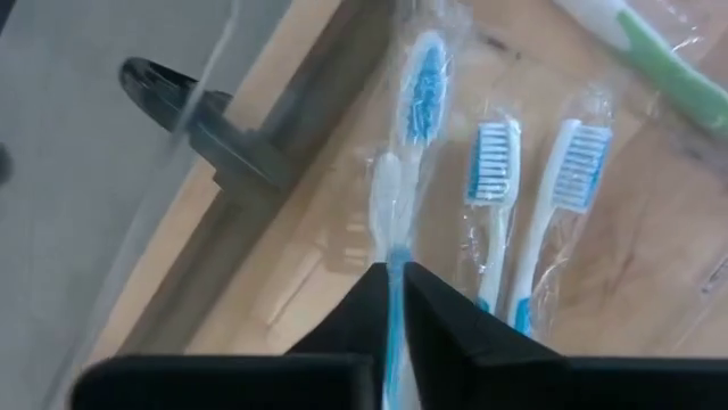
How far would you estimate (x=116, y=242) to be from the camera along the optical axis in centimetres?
18.3

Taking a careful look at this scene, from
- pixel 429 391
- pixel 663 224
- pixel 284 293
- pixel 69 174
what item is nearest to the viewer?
pixel 429 391

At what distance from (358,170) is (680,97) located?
0.12 m

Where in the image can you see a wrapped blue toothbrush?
[412, 108]

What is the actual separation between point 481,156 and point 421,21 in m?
0.06

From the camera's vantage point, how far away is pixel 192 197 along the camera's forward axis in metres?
0.15

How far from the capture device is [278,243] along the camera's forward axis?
161 mm

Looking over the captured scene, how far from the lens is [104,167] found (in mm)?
184

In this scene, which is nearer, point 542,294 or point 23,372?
point 542,294

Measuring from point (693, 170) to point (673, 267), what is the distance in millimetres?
35

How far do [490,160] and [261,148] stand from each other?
86 mm

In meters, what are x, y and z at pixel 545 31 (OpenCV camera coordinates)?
(0.065, -0.064, 0.133)

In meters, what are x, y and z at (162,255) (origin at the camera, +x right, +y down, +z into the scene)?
(-0.087, 0.020, 0.156)

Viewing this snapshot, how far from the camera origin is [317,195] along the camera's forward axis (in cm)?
15.5

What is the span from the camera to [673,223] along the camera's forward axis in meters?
0.13

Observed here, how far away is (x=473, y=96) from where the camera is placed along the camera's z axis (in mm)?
137

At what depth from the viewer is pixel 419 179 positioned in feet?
0.46

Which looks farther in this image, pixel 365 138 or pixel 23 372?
pixel 23 372
